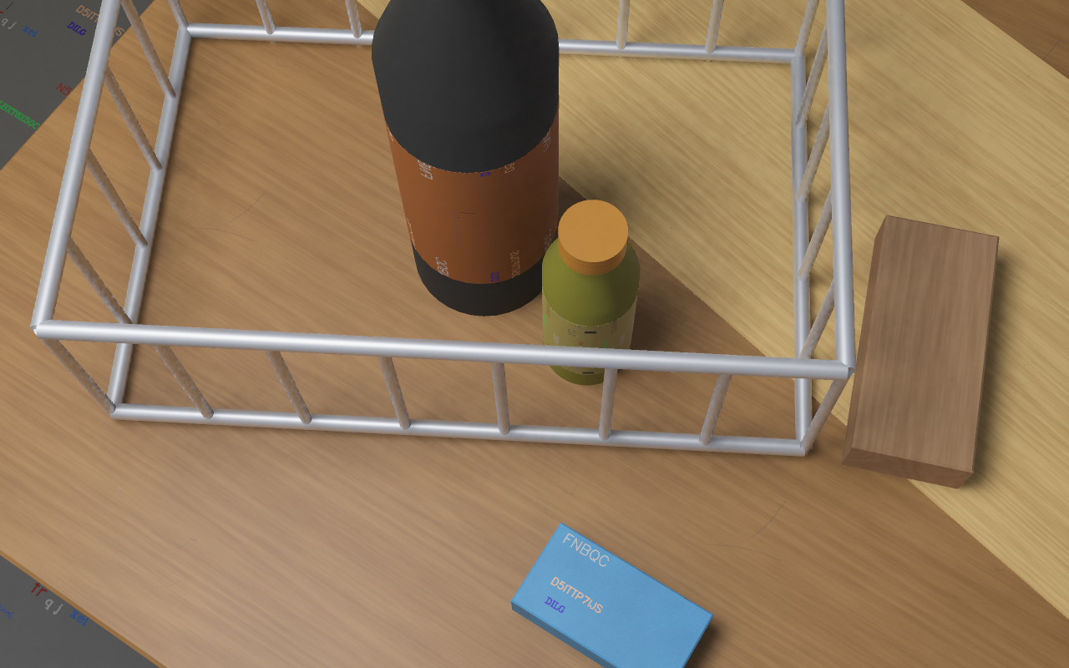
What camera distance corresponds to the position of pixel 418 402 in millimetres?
693

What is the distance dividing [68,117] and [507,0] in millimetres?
352

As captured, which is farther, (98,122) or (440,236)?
(98,122)

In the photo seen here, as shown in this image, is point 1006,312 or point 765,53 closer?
point 1006,312

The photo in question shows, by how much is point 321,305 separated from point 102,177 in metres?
0.129

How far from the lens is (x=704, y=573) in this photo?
2.156ft

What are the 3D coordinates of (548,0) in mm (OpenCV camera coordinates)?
(8, -192, 786)

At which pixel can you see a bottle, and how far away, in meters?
(590,285), 0.599 meters

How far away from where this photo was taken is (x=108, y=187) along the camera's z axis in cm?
65.8

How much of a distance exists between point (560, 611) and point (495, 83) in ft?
0.814

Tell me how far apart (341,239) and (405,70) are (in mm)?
213

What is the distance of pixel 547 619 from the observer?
2.061ft

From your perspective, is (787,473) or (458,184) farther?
(787,473)

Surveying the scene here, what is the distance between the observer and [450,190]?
58.8 cm

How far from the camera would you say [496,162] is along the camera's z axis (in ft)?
1.862

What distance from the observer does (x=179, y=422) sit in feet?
2.241

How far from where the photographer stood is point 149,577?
66.0cm

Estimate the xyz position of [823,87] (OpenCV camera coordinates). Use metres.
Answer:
(0.161, -0.137, 0.761)
